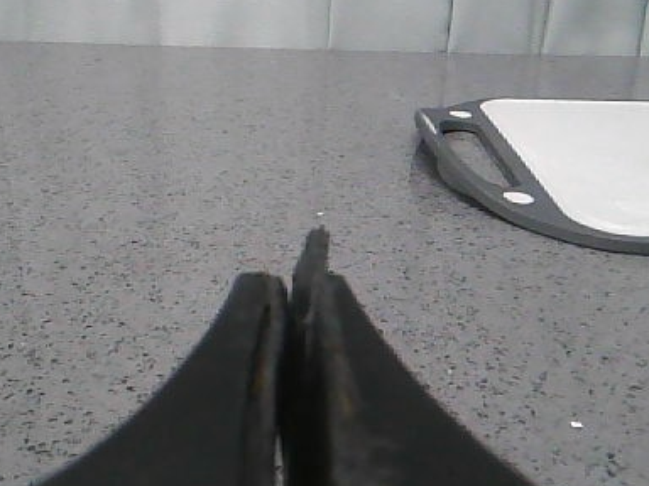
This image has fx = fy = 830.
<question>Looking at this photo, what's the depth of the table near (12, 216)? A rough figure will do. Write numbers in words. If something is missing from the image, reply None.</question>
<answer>forty-one centimetres</answer>
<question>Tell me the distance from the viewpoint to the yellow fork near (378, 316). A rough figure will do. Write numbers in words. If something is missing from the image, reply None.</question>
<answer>None</answer>
